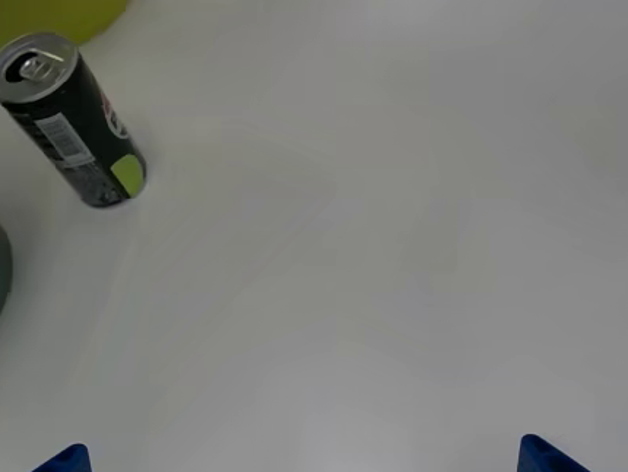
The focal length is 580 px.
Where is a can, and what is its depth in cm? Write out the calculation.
Location: (69, 120)
Edge pixels: (39, 148), (103, 93)
Span in pixels = sqrt((103 - 39)**2 + (148 - 93)**2) = 84 px
True span ~ 4.9 cm
Distance from the camera = focal length * true span / span in pixels = 580 * 4.9 / 84 = 33.8 cm
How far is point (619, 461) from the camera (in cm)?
27.9
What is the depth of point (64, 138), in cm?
32.4
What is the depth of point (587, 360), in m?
0.301
